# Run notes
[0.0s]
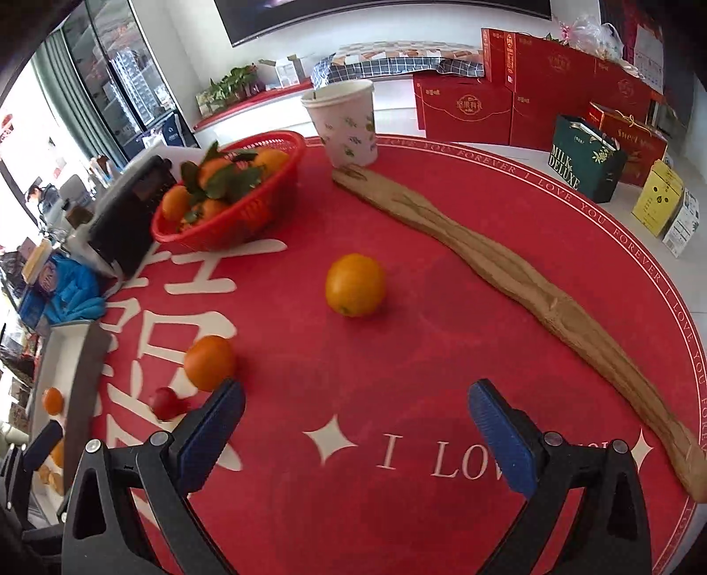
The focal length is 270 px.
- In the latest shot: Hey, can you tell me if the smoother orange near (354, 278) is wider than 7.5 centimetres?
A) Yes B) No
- B)
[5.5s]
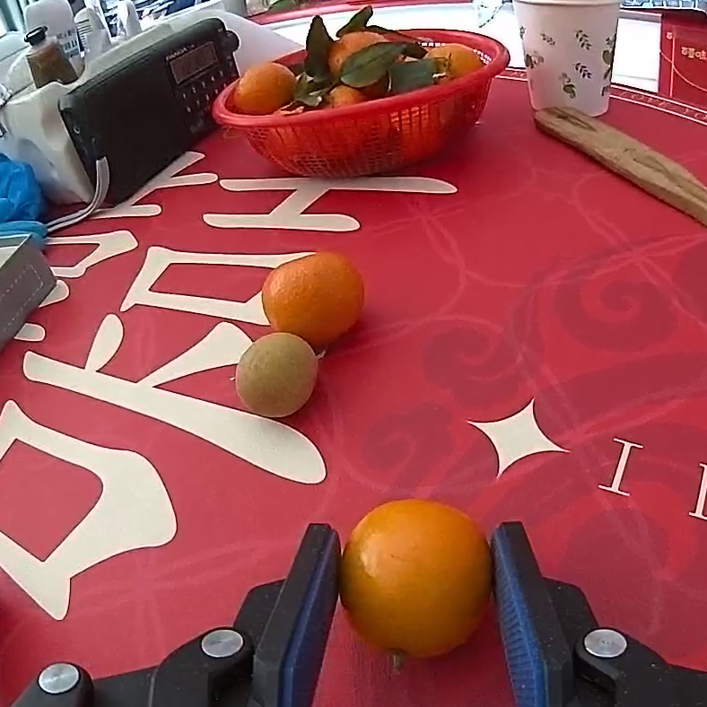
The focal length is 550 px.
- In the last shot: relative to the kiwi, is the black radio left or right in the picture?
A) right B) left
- B)
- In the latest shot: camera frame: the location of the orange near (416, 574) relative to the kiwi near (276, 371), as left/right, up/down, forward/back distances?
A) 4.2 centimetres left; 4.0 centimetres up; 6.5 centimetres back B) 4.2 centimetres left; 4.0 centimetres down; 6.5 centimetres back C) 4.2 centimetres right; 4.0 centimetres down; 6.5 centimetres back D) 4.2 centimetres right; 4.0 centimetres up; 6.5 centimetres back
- C)
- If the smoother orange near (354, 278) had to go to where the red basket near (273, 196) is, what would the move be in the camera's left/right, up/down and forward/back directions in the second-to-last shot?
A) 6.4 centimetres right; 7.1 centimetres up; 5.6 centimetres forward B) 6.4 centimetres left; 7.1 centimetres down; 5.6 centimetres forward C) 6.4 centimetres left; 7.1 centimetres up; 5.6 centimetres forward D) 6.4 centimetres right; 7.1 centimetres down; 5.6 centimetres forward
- C)
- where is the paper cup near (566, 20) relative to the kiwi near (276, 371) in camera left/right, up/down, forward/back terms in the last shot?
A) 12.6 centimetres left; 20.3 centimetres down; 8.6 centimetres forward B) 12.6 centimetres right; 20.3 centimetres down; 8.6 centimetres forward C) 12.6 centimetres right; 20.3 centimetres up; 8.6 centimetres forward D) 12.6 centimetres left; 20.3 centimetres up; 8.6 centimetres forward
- C)
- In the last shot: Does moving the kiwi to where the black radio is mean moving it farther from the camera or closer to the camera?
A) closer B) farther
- B)
